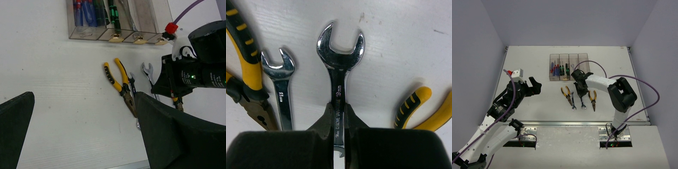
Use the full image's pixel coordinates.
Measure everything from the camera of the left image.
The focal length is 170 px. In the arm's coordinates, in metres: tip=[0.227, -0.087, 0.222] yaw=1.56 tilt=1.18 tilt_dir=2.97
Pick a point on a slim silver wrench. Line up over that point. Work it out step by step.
Slim silver wrench: pixel (127, 12)
Spot straight below the gripper: (49, 111)
Offset right in the picture ≈ 0.204 m
Offset up in the picture ≈ 0.284 m
Picture right, in the arm's axes = (cos(yaw), sin(yaw)) = (cos(1.56), sin(1.56)) = (0.011, 1.000)
Picture up, in the arm's axes = (-sin(yaw), cos(yaw)) = (-1.000, 0.011)
Move = offset right · picture right + offset up · picture up = 0.204 · (0.011, 1.000) + 0.284 · (-1.000, 0.011) = (-0.282, 0.207) m
New position = tip + move = (0.227, -0.087) + (-0.282, 0.207) = (-0.055, 0.120) m
Length of the move = √((-0.282)² + 0.207²) = 0.350 m
Lined up already (within 0.02 m)? 0.350 ≥ 0.02, so no
